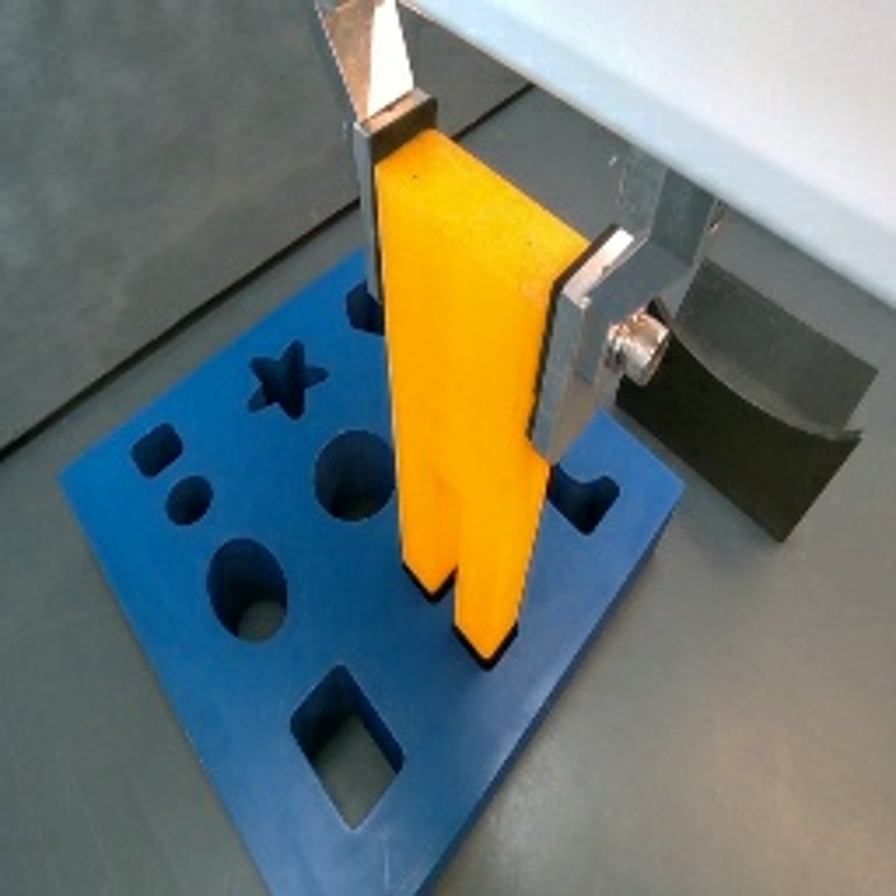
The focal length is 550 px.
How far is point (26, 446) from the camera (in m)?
0.343
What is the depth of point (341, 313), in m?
0.329
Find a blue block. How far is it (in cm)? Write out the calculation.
Pixel: (243, 484)
Edges: (109, 438), (537, 717)
Apparent size = √((537 − 109)² + (717 − 438)²) = 511 px
Actual size ≈ 23.6 cm
Distance from the camera = focal length × actual size ÷ apparent size = 550 × 23.6 ÷ 511 = 25.4 cm
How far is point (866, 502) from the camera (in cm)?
33.2
